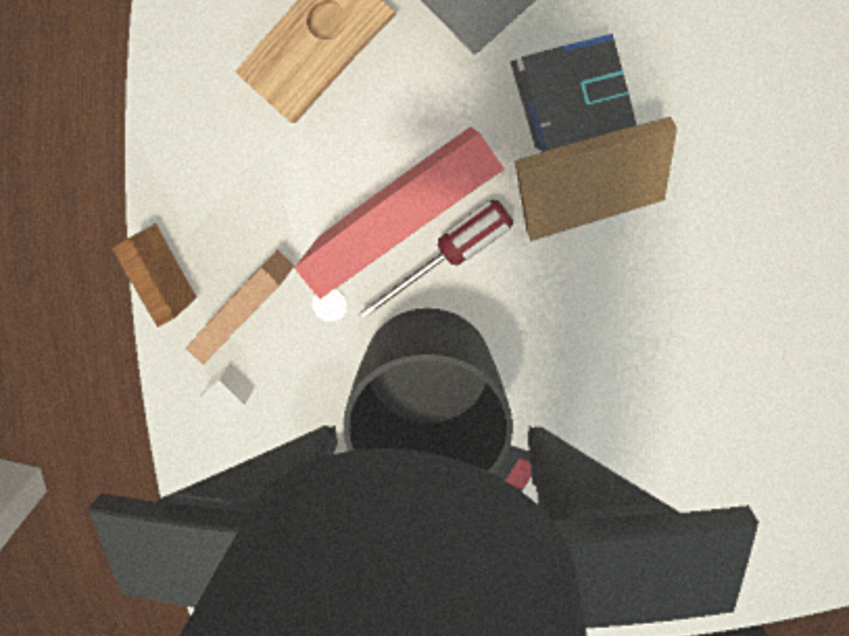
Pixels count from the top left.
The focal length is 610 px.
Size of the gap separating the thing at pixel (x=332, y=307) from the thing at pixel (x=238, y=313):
2 cm
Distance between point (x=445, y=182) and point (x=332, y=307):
14 cm
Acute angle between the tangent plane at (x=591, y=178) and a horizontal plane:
44°
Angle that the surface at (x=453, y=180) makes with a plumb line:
90°
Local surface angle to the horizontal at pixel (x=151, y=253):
89°
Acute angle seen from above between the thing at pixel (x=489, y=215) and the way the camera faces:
51°
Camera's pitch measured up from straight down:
21°
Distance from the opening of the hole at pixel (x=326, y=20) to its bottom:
1 cm
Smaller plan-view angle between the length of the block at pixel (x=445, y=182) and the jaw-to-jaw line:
33°
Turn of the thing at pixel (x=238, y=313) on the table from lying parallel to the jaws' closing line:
41°
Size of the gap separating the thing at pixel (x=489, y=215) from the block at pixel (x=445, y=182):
2 cm
